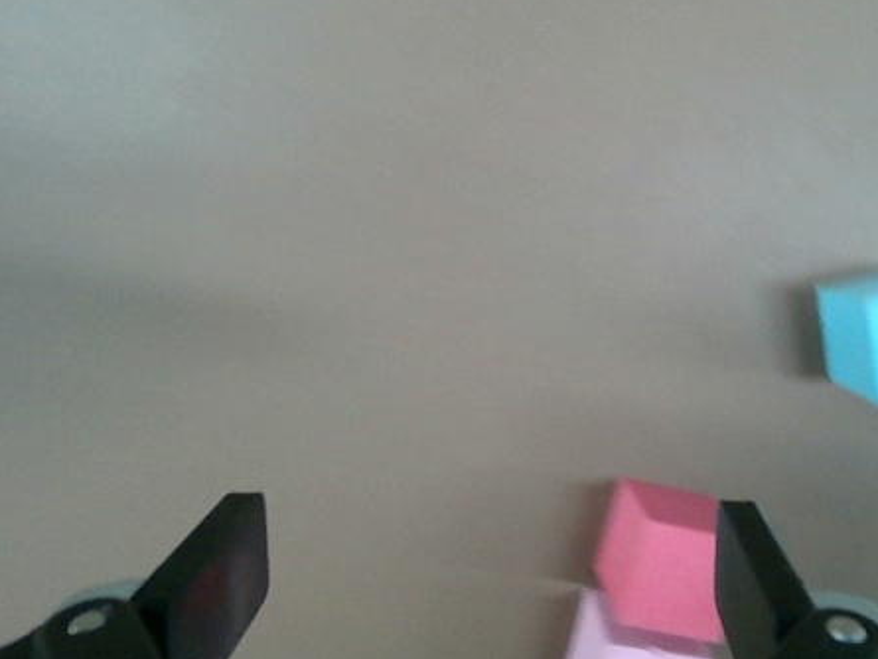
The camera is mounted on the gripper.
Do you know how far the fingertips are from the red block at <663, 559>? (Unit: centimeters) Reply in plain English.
25.9 centimeters from the fingertips.
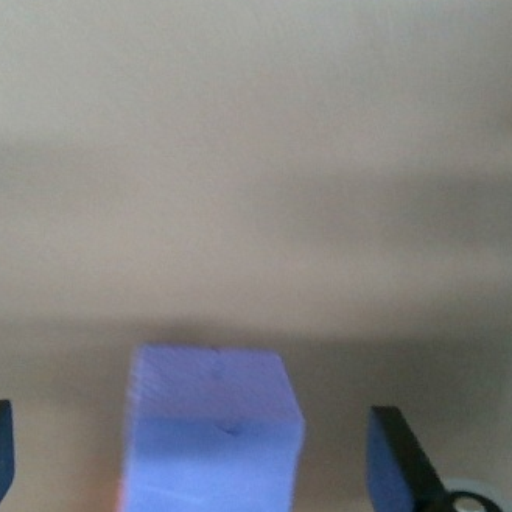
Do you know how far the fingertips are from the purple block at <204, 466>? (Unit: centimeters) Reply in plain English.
3.3 centimeters from the fingertips.
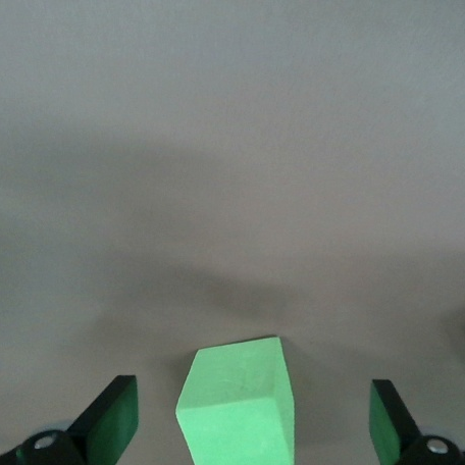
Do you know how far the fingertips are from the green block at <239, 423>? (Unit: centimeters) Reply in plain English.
6.4 centimeters from the fingertips.
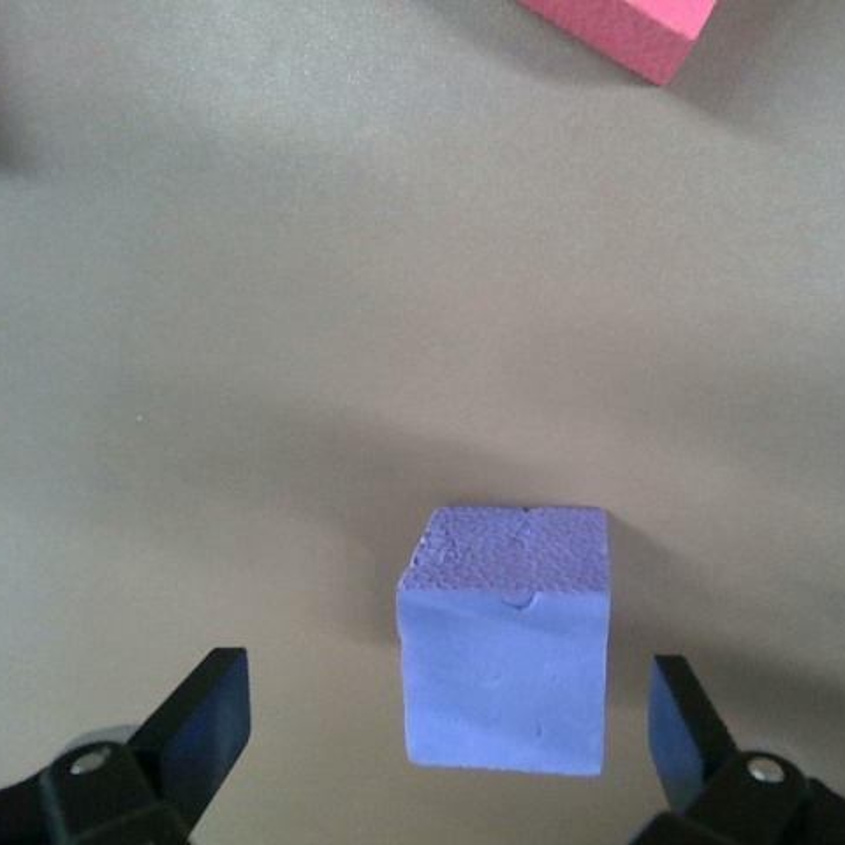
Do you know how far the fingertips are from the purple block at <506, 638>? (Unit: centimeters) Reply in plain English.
2.6 centimeters from the fingertips.
